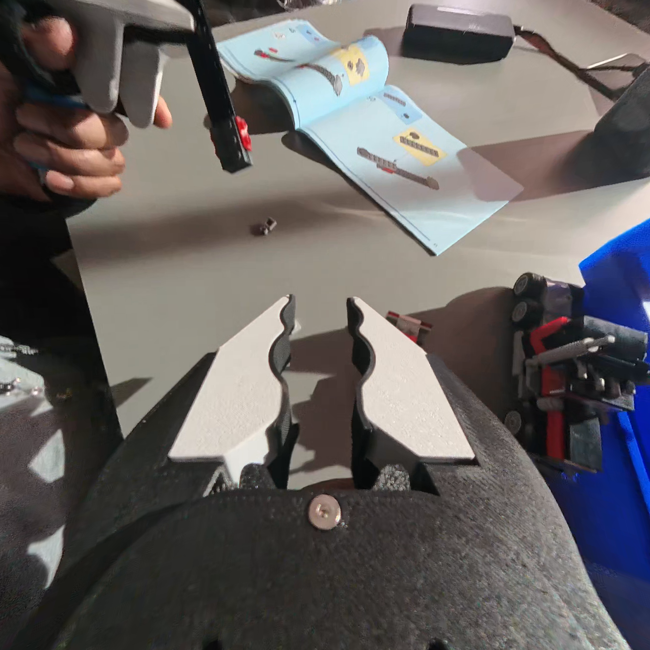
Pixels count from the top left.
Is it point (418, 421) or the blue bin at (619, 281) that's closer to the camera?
point (418, 421)
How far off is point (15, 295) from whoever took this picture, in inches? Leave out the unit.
10.9
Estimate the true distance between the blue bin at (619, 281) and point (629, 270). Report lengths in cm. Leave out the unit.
0.7
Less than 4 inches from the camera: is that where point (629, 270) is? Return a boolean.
False
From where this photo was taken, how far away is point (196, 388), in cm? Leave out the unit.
8.0
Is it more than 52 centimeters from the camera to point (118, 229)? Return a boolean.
False
